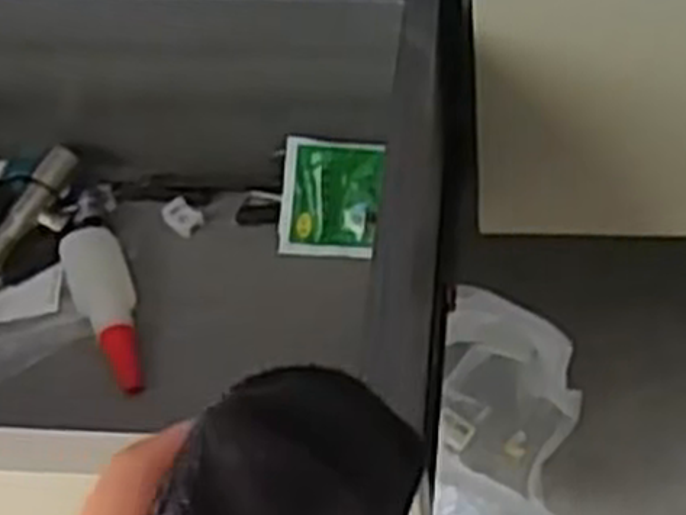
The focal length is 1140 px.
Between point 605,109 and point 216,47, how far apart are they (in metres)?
0.241

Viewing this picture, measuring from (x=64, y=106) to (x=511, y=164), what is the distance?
0.923 ft

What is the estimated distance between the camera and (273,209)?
2.293 ft

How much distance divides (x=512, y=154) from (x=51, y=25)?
11.44 inches

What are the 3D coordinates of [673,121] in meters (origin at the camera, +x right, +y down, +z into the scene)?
(0.204, -0.084, 0.694)

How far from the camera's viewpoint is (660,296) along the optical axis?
37.31 inches

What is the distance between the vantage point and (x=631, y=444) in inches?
33.69

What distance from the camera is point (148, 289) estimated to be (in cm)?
67.8

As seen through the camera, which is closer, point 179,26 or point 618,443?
point 179,26

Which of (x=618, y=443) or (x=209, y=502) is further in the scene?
(x=618, y=443)

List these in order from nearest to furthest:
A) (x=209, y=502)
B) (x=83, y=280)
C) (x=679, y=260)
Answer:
(x=209, y=502)
(x=83, y=280)
(x=679, y=260)

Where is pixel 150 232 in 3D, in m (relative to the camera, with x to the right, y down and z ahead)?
(-0.115, -0.015, 0.696)

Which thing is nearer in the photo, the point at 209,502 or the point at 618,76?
the point at 209,502

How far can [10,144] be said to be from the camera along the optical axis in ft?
2.411

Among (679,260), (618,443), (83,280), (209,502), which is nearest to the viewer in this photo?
(209,502)

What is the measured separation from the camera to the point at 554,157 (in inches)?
27.95

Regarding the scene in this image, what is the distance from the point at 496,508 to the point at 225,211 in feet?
0.936

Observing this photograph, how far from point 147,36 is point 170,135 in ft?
0.207

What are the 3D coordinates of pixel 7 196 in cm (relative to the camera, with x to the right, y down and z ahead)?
(-20.3, -3.7, 71.1)

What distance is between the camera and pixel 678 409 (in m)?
0.878

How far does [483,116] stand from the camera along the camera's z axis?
0.679 m

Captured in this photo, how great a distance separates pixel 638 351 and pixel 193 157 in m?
0.402

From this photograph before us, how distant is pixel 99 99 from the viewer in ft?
2.397
